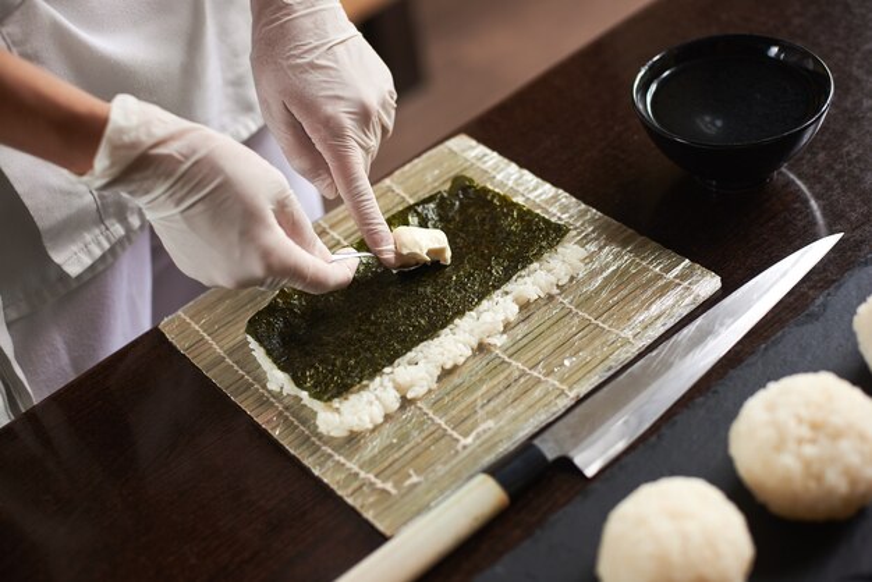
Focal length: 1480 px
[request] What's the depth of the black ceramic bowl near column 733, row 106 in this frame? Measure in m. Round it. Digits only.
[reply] 0.86
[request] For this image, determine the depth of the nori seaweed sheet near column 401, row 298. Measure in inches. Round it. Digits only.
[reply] 32
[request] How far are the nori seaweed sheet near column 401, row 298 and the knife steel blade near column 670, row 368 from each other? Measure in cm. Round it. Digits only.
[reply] 16
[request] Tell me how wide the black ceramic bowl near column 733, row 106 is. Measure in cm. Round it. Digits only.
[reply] 11
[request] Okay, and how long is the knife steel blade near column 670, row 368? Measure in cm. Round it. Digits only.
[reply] 19
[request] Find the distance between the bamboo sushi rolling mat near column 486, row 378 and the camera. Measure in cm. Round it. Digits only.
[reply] 78
